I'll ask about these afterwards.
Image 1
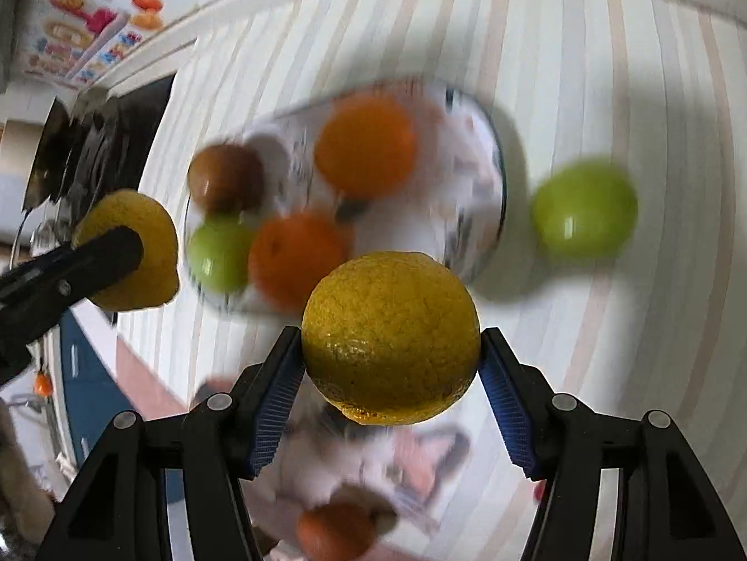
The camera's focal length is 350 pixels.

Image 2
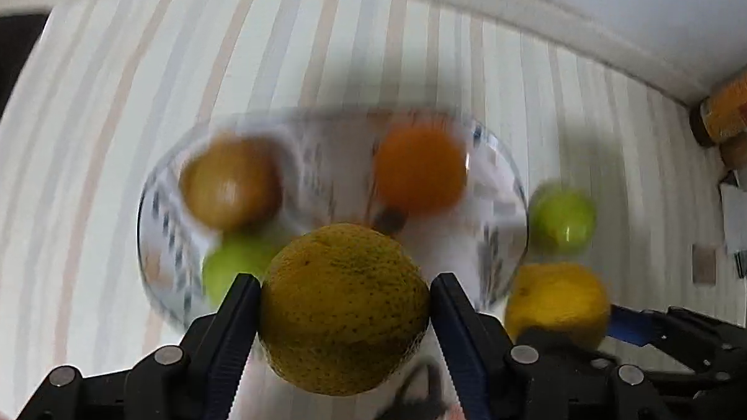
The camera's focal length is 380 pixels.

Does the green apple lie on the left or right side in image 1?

right

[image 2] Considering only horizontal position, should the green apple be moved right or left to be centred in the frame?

left

